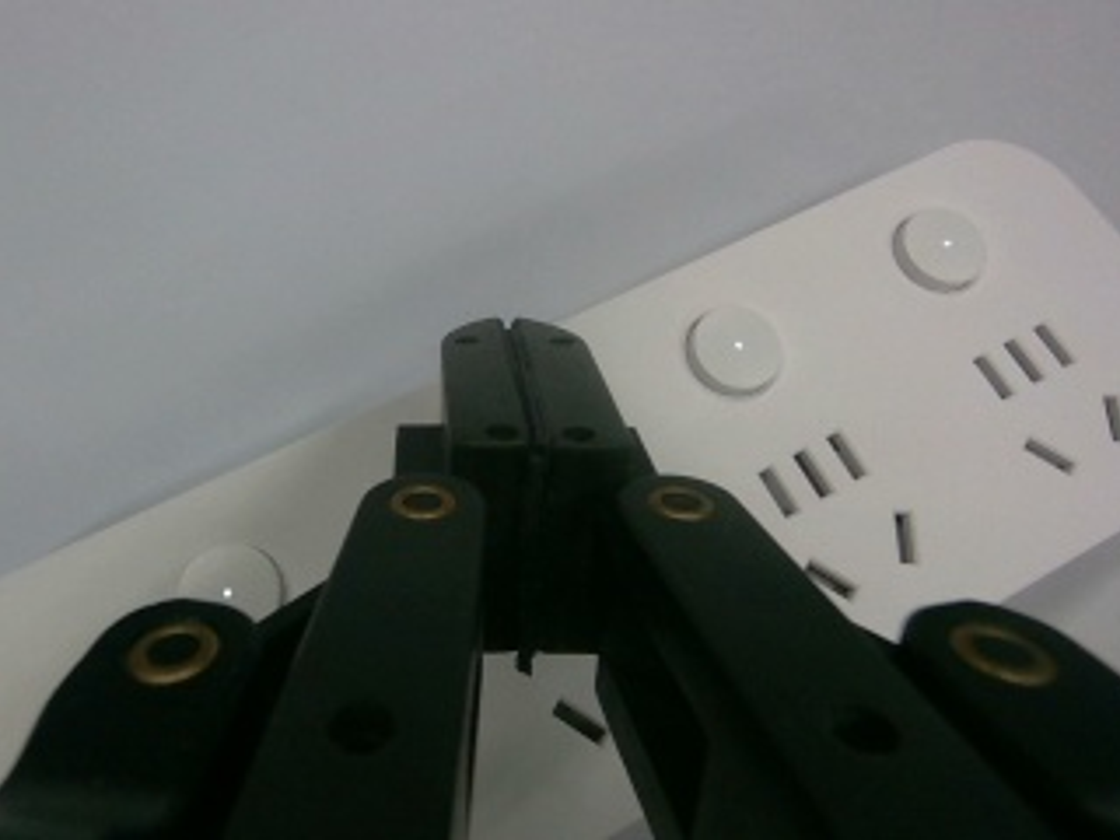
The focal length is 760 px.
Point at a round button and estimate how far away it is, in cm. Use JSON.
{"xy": [736, 358], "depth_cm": 11.6}
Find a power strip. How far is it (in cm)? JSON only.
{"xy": [904, 369], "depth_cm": 11.8}
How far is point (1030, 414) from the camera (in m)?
0.116
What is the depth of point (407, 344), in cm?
15.1
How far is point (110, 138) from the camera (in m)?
0.165
